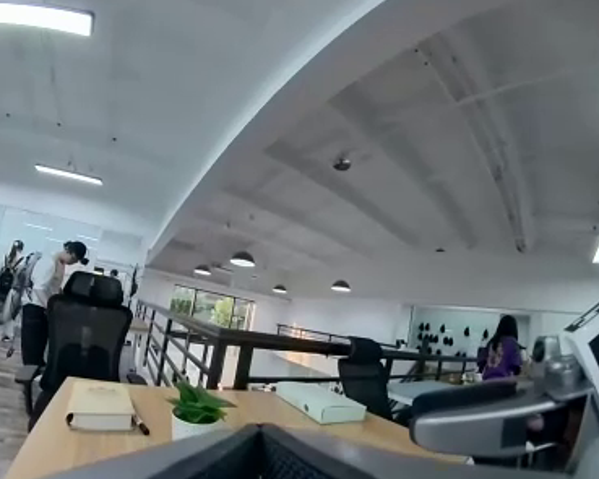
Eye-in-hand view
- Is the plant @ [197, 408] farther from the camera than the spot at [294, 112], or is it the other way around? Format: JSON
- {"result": "spot at [294, 112]"}
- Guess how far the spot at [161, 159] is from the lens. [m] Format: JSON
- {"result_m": 4.02}
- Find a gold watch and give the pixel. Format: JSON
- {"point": null}
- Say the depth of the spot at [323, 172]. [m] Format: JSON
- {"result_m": 4.24}
